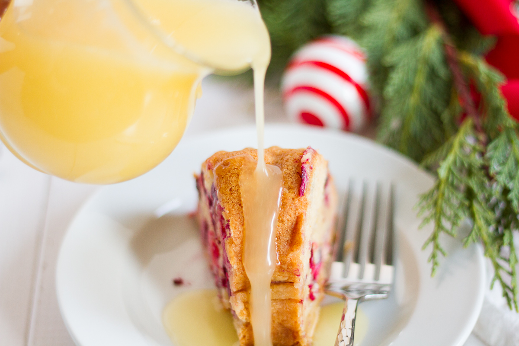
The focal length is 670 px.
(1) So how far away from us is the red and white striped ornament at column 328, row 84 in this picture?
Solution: Its depth is about 36.5 cm.
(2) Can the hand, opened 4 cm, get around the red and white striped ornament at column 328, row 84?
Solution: No.
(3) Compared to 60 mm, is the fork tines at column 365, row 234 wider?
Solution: No.
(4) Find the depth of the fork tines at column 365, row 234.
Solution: Somewhere near 30.0 cm.
